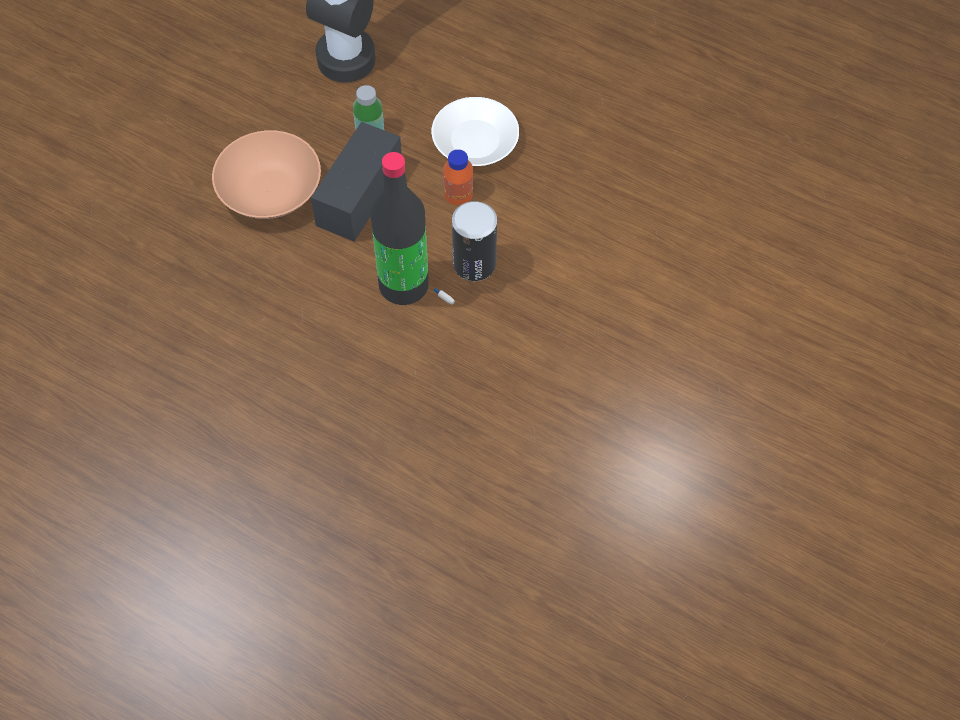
Measure the straight-line distance from the plate at (476, 130) to point (270, 121). Answer in metres.
Answer: 0.34
Could you check if the bottle at (399, 236) is closer to the camera than 3.2 m?
Answer: Yes.
Measure the straight-line distance from the bottle at (399, 236) to the box at (353, 182). Answer in metres.
Answer: 0.22
Along the viewing direction, how far away is the box at (353, 182) in metres?
Answer: 2.02
Is it more than 1 m from the camera to point (157, 219)?
Answer: Yes.
Report the depth value at point (746, 13). Answer in metres.
Answer: 2.29
At what distance from the camera does the plate at (476, 130) appear in metres?
Answer: 2.16
How far back from the lens is point (322, 187) in metres?
Answer: 2.01
